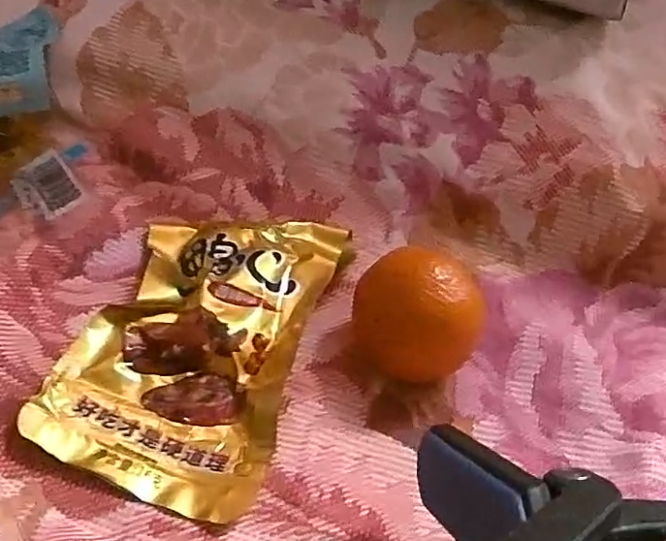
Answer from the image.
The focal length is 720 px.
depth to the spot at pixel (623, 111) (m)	0.234
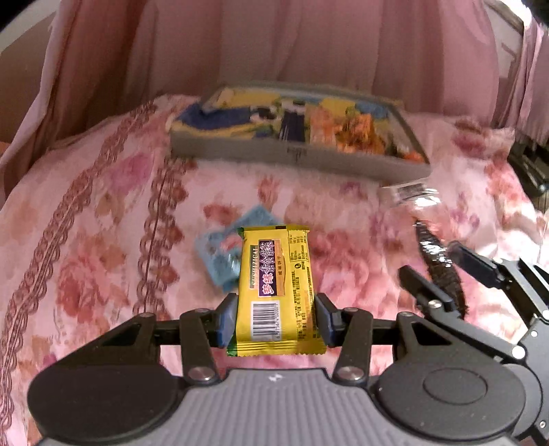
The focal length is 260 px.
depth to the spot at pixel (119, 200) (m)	0.268
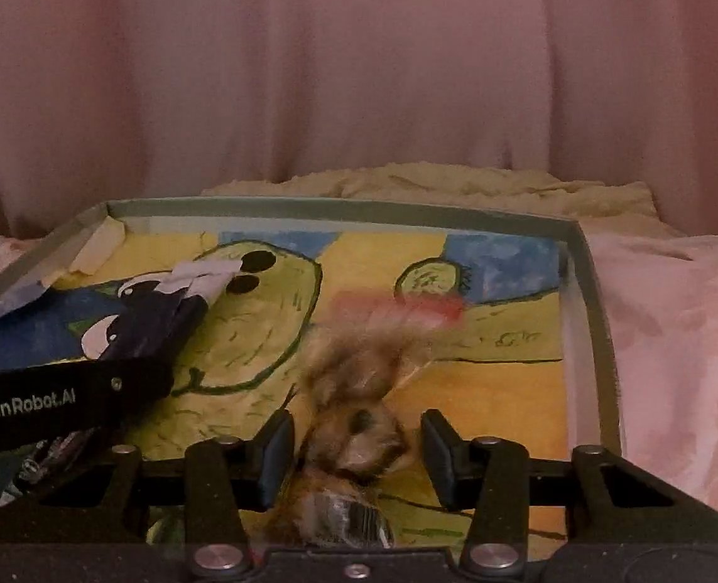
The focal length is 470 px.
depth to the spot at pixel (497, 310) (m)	0.228
